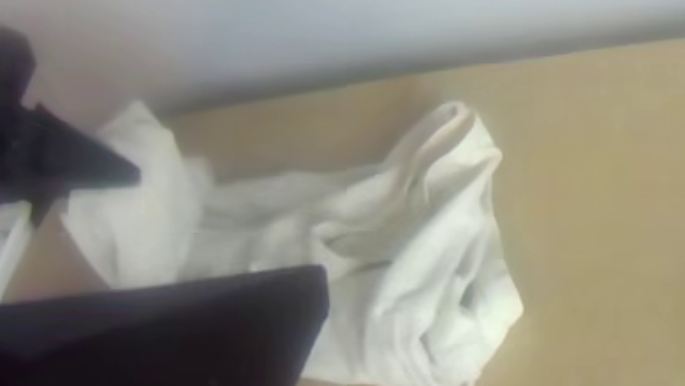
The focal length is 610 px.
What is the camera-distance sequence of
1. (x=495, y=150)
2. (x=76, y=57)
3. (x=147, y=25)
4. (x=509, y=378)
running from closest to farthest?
1. (x=509, y=378)
2. (x=495, y=150)
3. (x=147, y=25)
4. (x=76, y=57)

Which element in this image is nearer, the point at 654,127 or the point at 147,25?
the point at 654,127

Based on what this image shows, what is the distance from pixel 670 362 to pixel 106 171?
14.04 inches

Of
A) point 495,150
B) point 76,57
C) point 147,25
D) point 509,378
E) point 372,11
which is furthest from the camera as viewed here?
point 76,57

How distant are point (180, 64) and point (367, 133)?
1.511 feet

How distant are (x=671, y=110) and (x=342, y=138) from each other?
295mm

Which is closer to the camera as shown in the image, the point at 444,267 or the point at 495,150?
the point at 444,267

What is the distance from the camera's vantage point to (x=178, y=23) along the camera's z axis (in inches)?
32.10

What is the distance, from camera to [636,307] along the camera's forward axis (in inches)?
12.22

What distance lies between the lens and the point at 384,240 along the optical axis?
0.41 metres

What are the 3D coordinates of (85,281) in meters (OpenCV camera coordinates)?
(-0.312, 0.107, 0.672)

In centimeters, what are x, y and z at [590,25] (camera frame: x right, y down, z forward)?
(25.2, -17.3, 56.9)

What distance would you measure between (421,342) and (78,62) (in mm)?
921

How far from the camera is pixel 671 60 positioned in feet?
1.32

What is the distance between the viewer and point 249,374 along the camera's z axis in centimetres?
8.7

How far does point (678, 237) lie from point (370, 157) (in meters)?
0.27

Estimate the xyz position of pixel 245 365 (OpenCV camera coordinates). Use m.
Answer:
(-0.015, 0.025, 0.087)

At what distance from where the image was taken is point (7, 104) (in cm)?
35.1

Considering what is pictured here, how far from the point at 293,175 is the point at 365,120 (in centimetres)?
8.4

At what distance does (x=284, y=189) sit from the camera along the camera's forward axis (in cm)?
53.4

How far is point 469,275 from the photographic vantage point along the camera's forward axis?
34.7cm

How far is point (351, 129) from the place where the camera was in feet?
1.84

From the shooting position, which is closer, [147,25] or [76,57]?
[147,25]
